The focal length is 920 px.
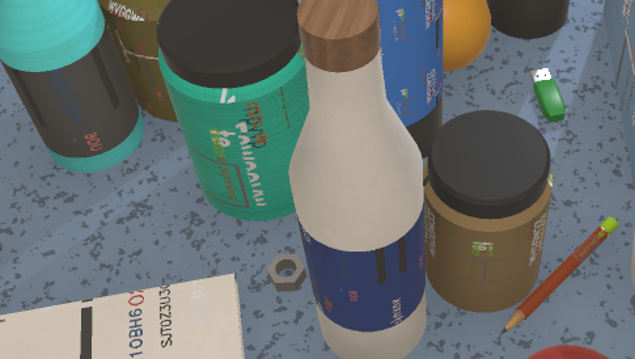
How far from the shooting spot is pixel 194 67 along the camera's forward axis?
1.528 ft

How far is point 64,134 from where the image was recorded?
0.575 m

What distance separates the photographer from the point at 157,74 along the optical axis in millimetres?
580

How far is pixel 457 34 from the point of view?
0.583 meters

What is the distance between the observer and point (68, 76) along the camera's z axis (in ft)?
1.765

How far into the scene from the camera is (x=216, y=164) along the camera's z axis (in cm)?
52.2
